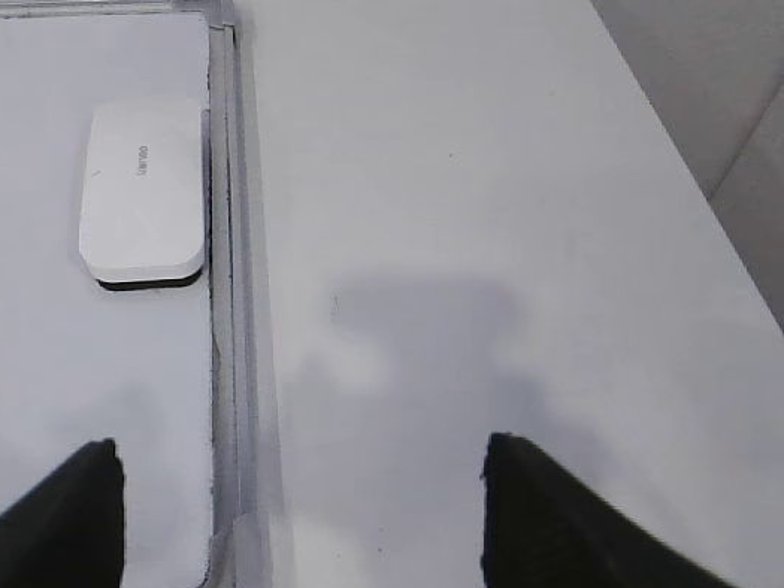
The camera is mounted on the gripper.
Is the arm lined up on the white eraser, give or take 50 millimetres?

No.

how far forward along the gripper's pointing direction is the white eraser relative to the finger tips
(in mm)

268

